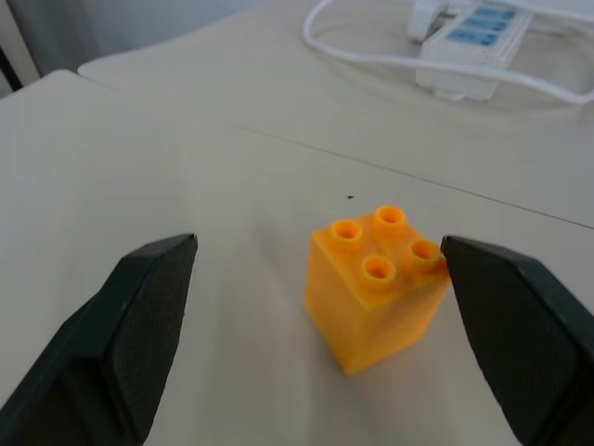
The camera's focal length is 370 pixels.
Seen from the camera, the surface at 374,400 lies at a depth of 0.117 m.
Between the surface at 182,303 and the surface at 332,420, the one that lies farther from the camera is the surface at 332,420.
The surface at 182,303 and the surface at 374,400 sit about 0.070 m from each other.
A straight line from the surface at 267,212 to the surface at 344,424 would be 0.105 m long.
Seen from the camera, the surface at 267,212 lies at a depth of 0.187 m.
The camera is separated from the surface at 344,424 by 0.112 m.
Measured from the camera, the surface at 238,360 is 0.127 m away.
